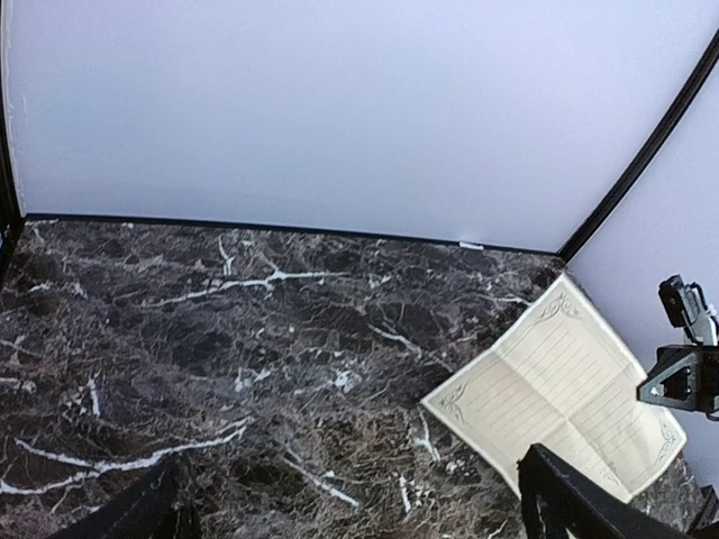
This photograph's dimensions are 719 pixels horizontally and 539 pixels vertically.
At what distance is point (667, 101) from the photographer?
62.8 centimetres

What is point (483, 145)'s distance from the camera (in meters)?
0.593

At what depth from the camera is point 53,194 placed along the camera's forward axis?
1.352ft

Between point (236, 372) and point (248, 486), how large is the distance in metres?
0.121

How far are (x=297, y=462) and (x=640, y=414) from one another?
1.159 feet

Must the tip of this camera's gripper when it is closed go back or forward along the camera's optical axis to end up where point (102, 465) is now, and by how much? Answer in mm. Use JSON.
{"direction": "forward", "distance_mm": 166}

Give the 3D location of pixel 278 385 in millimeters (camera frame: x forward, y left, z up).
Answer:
(387, 75, -119)

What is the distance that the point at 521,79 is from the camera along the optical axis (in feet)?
1.679

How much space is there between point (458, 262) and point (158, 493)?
65.5 centimetres

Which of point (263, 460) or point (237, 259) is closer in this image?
point (263, 460)

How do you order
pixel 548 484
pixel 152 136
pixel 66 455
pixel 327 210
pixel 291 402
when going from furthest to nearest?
1. pixel 327 210
2. pixel 152 136
3. pixel 291 402
4. pixel 66 455
5. pixel 548 484

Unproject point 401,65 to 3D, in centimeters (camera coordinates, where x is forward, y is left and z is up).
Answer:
(45.0, -6.7, 26.7)

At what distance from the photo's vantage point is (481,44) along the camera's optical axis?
45.0cm

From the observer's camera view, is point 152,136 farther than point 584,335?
Yes

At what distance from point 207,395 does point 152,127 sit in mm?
320

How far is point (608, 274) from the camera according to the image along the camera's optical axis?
83.7 cm

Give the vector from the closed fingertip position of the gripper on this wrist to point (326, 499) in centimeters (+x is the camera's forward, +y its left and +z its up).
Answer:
(22.6, 2.5, -15.9)

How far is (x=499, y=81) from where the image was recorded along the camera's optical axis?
0.505 metres

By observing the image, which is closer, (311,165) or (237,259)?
(237,259)

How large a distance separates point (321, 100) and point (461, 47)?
206mm

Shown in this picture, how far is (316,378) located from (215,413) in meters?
0.118

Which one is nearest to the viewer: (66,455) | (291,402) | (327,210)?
(66,455)

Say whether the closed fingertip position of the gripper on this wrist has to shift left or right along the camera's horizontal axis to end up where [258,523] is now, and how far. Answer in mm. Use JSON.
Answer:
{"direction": "left", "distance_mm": 82}

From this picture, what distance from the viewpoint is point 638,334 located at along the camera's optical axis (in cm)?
74.8

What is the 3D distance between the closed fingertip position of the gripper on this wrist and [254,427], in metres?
0.286

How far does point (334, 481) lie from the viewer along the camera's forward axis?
33.5cm

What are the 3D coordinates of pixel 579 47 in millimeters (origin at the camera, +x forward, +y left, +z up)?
(485, -378, 369)
